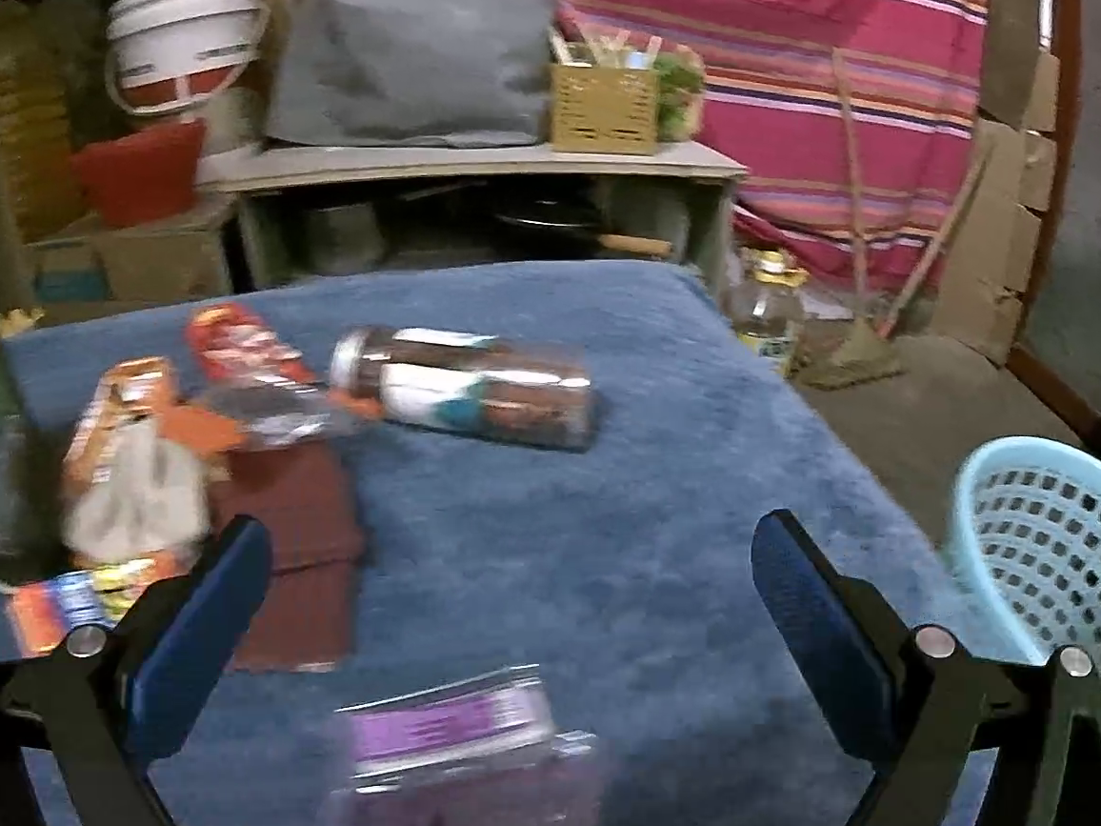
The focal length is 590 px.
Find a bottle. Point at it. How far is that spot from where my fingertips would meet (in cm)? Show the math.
Where the fingertips would meet: at (507, 509), depth ≈ 13.1 cm
Bottle: at (471, 388), depth ≈ 32.4 cm
Ahead = object depth - fingertip depth = 32.4 - 13.1 = 19.3 cm
Right of the fingertips ≈ -2.0 cm
Down from the fingertips ≈ -1.7 cm
Distance = sqrt(ahead^2 + right^2 + down^2) = sqrt(19.3^2 + (-2.0)^2 + (-1.7)^2) = 19.5 cm
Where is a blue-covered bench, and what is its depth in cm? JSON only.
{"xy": [700, 416], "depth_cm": 35.1}
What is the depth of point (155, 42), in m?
0.759
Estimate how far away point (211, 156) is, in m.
0.904
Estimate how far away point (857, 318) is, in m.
1.318
